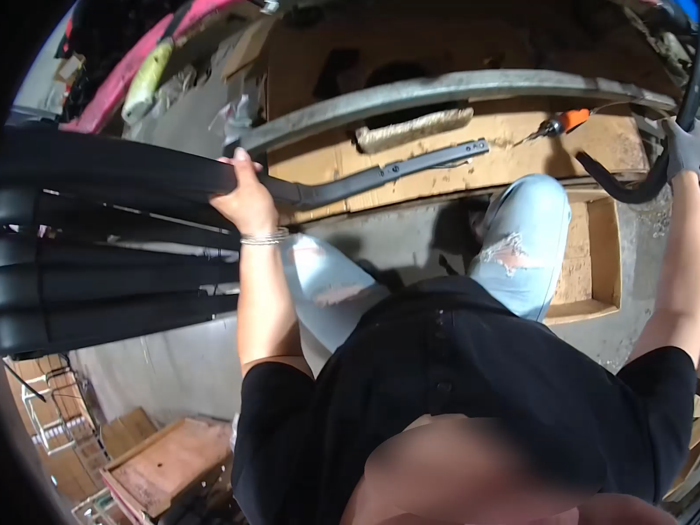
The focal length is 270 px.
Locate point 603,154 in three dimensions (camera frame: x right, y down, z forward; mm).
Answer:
(608, -281, 403)

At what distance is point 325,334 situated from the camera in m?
0.481

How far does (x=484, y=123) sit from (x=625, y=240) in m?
0.743

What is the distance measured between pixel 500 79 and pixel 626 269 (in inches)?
34.19

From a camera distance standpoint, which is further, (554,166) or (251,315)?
(554,166)

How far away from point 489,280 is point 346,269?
27.2 cm

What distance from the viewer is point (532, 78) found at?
31.3cm

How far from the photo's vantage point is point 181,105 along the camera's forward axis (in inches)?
44.75

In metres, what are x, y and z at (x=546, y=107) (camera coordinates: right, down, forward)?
(0.432, -0.367, 0.423)

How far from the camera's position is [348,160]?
0.582 meters

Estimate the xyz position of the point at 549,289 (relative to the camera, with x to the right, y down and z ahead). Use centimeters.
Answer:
(31.2, 4.3, 34.2)

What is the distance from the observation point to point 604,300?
56.2 cm

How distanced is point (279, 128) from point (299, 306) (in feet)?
1.095

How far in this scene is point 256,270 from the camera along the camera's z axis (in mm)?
323

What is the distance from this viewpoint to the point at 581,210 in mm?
625

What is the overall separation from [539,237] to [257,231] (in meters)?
0.383

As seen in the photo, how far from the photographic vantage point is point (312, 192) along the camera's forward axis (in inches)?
21.19

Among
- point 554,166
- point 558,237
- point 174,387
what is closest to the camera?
point 558,237

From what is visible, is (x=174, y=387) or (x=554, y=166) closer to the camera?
(x=554, y=166)

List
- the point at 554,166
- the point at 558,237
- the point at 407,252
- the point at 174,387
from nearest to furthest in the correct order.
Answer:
the point at 558,237 → the point at 554,166 → the point at 407,252 → the point at 174,387

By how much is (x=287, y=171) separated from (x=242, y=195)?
37.0 cm

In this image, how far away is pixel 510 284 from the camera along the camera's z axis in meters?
0.369

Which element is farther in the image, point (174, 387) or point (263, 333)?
point (174, 387)
